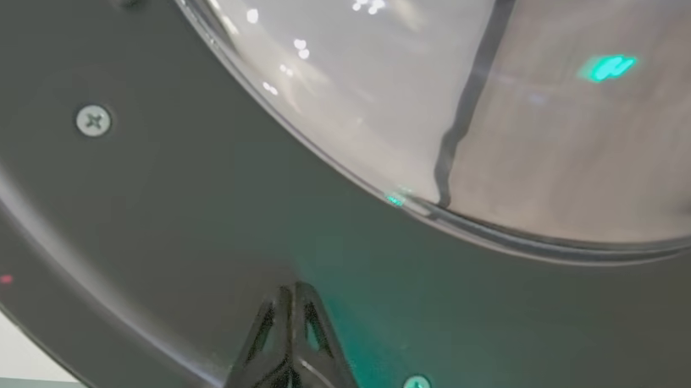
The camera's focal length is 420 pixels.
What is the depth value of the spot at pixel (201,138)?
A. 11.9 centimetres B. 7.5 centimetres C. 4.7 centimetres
A.
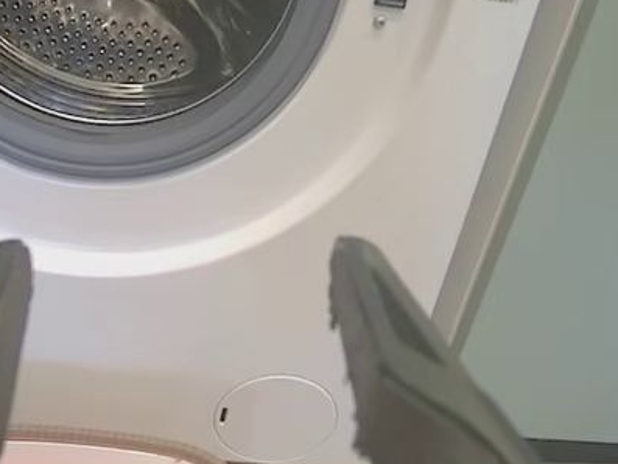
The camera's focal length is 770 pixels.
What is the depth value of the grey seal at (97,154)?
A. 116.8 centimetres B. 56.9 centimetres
B.
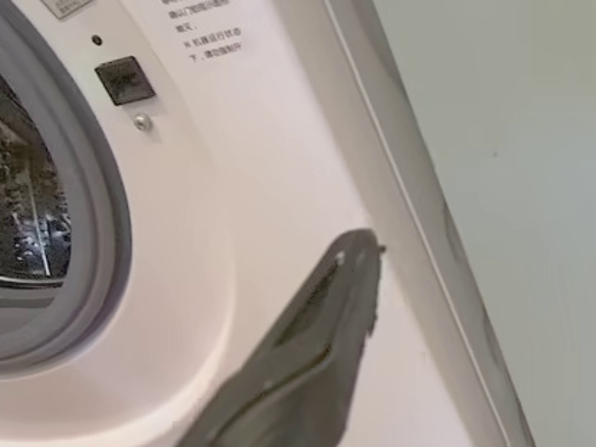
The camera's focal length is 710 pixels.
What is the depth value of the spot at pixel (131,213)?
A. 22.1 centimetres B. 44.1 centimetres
B.
